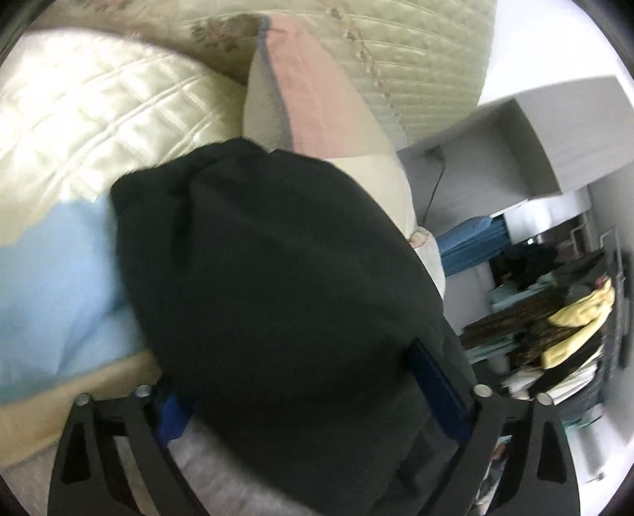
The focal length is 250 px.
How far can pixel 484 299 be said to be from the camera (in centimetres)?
182.9

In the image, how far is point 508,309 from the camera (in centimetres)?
135.4

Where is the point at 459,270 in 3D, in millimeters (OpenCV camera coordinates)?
(1178, 93, 1827)

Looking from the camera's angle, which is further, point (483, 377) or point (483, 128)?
point (483, 377)

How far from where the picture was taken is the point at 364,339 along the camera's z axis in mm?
94

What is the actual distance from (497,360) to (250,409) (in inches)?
104.17

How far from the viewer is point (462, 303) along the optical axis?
76.32 inches

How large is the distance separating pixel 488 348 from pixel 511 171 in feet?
4.288

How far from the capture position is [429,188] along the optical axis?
1.180m

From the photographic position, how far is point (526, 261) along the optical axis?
130.2 centimetres

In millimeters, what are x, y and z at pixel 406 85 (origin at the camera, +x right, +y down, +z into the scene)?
(165, -319, 360)

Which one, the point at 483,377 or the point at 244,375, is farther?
the point at 483,377

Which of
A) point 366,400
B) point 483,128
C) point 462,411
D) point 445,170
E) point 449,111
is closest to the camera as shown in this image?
point 462,411

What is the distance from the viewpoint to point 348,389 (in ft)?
0.291

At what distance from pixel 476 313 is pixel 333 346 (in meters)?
2.344

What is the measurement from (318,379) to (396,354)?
0.116ft

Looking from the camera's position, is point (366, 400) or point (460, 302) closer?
point (366, 400)

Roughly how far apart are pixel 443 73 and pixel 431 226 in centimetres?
95.9

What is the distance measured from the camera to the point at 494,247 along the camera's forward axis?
65.81 inches

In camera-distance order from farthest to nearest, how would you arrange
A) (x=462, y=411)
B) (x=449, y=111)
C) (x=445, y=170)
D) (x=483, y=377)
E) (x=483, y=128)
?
(x=483, y=377) > (x=445, y=170) > (x=483, y=128) > (x=449, y=111) > (x=462, y=411)

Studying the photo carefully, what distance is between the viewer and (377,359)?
9.5 cm

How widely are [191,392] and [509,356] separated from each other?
8.464 feet

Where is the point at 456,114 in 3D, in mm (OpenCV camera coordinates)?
(386, -403, 533)
